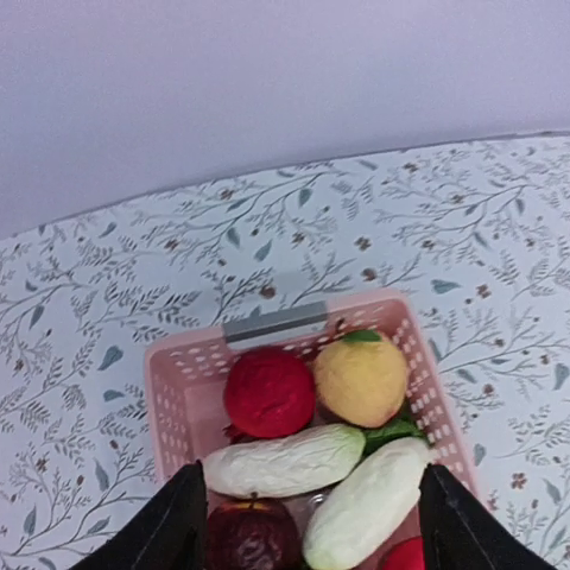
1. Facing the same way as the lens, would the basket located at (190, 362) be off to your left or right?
Left.
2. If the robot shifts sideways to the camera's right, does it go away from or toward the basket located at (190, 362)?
Away from.
